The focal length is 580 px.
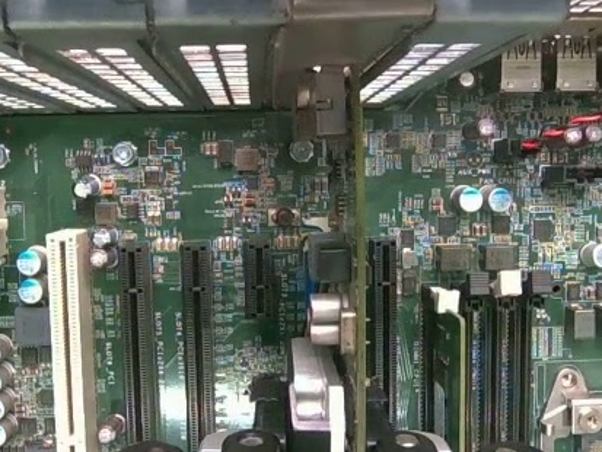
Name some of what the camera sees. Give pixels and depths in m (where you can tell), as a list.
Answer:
- green motherboard (184, 174): 0.191 m
- gpu (353, 289)

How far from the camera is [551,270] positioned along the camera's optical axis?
202mm

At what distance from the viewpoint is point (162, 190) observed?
0.191m

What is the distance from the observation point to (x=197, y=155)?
0.190 m

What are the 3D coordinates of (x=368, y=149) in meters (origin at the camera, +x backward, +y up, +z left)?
(-0.194, 0.026, -0.023)

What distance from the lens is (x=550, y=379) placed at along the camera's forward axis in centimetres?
20.5

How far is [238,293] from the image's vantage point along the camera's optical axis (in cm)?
19.5

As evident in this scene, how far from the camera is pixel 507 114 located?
0.196m

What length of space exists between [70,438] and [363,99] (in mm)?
140

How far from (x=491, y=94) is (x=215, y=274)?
4.40 inches

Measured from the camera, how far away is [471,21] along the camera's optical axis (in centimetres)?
8.5

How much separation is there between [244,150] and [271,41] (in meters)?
0.098

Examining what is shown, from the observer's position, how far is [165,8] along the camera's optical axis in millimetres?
81

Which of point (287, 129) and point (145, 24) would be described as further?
point (287, 129)

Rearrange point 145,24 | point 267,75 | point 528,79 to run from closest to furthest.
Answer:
1. point 145,24
2. point 267,75
3. point 528,79

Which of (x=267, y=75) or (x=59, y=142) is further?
(x=59, y=142)

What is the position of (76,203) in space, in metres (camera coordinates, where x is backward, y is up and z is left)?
(-0.189, 0.008, 0.075)
